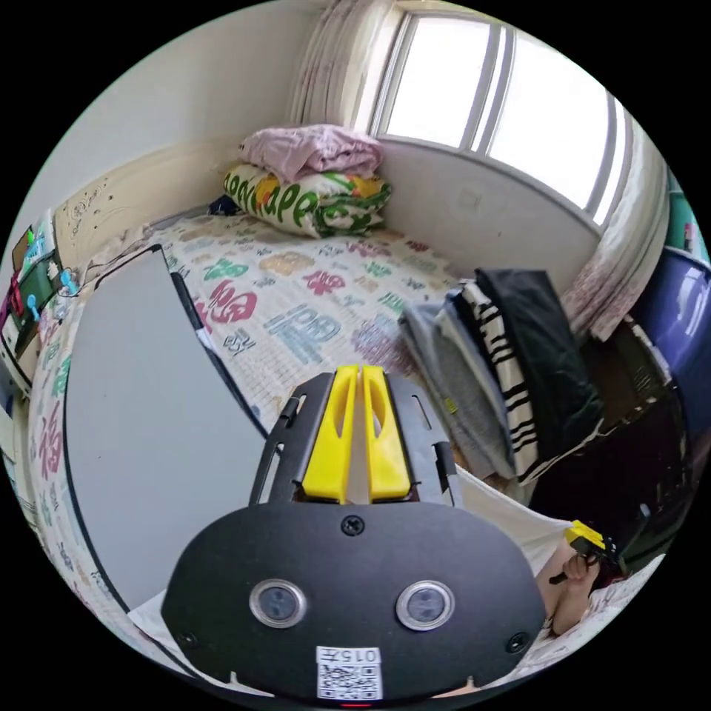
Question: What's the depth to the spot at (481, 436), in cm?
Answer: 41.8 cm

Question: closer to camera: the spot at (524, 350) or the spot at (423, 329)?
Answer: the spot at (524, 350)

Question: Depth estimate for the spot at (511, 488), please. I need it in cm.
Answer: 39.3 cm

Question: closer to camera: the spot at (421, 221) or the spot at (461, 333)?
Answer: the spot at (461, 333)

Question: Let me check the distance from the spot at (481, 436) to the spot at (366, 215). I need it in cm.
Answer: 146.0 cm

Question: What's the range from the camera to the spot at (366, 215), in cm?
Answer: 123.0 cm

